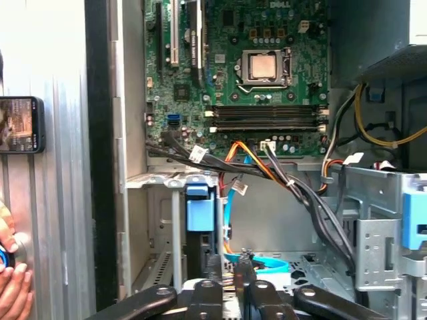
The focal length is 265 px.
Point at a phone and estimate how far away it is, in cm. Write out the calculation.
Location: (21, 125)
Edges: (22, 96), (22, 153)
Span in pixels = 153 - 96 = 57 px
Physical span ≈ 7.8 cm
Depth = focal length · physical span / span in pixels = 265 · 7.8 / 57 = 36.3 cm
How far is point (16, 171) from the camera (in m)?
0.378
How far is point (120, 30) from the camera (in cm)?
20.5
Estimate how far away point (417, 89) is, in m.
0.334
